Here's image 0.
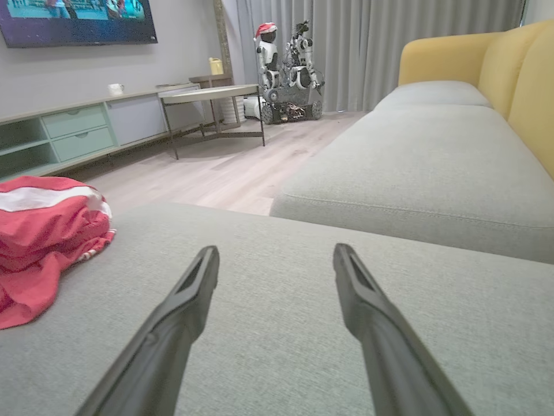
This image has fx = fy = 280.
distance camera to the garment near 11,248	30.8 centimeters
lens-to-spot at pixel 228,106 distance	331.6 centimeters
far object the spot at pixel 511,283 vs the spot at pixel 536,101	the spot at pixel 536,101
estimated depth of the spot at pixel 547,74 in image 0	82.4 centimeters
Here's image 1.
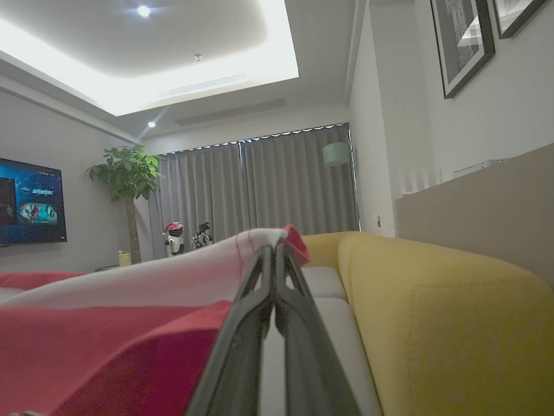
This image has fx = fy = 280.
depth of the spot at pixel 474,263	56.4 centimeters
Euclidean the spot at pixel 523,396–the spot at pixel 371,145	211.1 centimeters
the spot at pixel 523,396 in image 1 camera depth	45.5 centimeters
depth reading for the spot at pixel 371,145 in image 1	236.5 centimeters
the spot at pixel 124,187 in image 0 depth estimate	182.0 centimeters
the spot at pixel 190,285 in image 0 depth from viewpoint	8.5 centimeters
